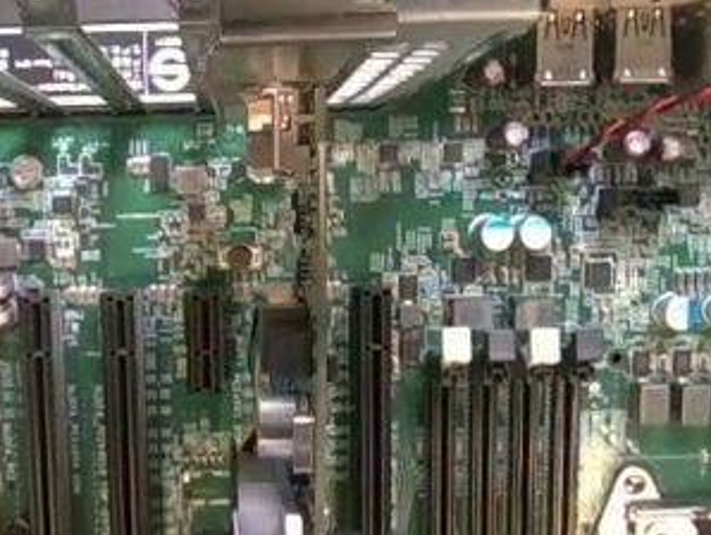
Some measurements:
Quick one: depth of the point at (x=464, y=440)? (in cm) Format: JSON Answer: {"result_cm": 24.0}
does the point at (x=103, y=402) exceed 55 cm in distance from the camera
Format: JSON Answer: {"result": false}
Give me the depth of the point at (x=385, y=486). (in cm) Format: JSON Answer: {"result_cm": 23.5}
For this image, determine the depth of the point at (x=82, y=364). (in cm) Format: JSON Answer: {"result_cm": 22.8}
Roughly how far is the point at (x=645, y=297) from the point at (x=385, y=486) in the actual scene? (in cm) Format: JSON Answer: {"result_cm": 8.0}
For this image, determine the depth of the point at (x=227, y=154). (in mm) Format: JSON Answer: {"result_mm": 231}
